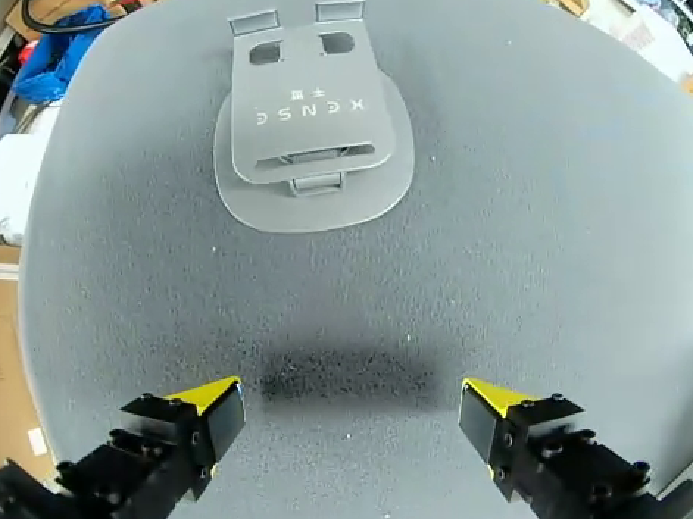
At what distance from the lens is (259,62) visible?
0.356 feet

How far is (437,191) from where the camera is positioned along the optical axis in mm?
121

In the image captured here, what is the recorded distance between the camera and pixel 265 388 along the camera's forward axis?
0.111 m

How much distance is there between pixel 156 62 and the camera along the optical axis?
124 millimetres

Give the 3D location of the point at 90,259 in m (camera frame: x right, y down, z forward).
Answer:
(-0.124, -0.002, 0.113)

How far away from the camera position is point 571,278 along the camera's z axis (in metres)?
0.119

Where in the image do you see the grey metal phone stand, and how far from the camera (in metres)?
(311, 134), 0.102 metres

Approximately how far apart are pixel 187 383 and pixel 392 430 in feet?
0.285

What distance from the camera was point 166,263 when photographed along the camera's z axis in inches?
4.50

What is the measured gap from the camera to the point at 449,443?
111 millimetres

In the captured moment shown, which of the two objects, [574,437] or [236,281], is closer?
[574,437]

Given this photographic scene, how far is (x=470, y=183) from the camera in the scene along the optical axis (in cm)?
12.1

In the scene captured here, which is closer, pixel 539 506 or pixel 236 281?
pixel 539 506

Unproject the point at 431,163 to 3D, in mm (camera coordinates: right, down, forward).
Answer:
(35, -40, 122)

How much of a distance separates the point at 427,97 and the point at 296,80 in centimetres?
5.9

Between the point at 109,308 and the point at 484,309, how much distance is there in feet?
0.544

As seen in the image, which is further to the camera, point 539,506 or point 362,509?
point 362,509

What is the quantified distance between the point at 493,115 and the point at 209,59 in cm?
14.4
